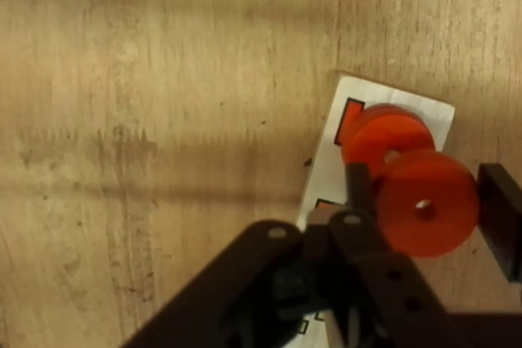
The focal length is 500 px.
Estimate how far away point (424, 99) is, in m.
0.23
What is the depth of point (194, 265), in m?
0.24
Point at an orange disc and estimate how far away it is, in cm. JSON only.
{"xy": [425, 184], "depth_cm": 16.1}
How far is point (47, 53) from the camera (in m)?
0.21
